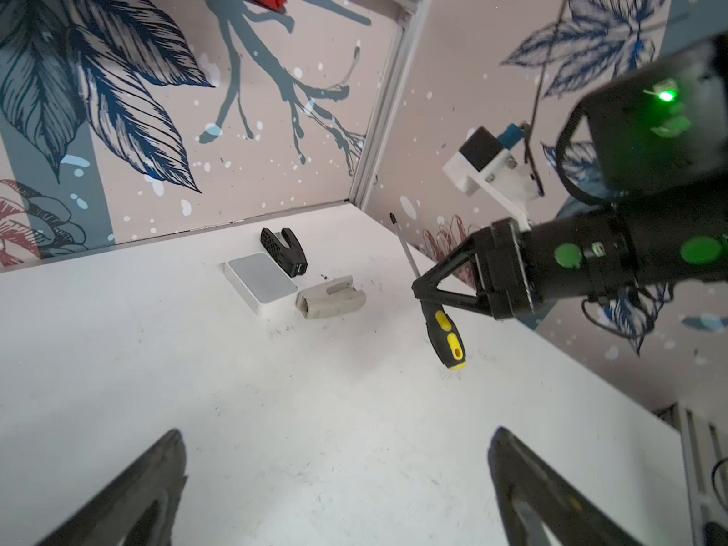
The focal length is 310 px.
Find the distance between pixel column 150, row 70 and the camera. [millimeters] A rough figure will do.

The camera sees pixel column 150, row 70 at a depth of 382 mm.

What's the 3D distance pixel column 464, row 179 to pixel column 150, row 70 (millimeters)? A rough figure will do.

The direct distance between pixel column 464, row 179 and pixel column 150, row 70 works out to 429 mm.

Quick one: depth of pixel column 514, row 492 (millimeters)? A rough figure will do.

The range from the camera to pixel column 514, row 492 is 87 mm.

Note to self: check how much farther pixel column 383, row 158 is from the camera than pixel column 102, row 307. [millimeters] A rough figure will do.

The range offset of pixel column 383, row 158 beyond pixel column 102, row 307 is 455 mm.

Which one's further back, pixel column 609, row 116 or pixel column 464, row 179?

Comparing pixel column 609, row 116 with pixel column 464, row 179, the object at greater depth is pixel column 464, row 179.

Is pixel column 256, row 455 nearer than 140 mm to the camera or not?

nope

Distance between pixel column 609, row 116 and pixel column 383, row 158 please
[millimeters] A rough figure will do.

The estimated distance from pixel column 383, row 158 to pixel column 609, row 116 is 641 mm.

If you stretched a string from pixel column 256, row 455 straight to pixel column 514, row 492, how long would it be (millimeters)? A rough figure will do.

The estimated distance from pixel column 514, row 492 to pixel column 256, row 455 is 261 mm.

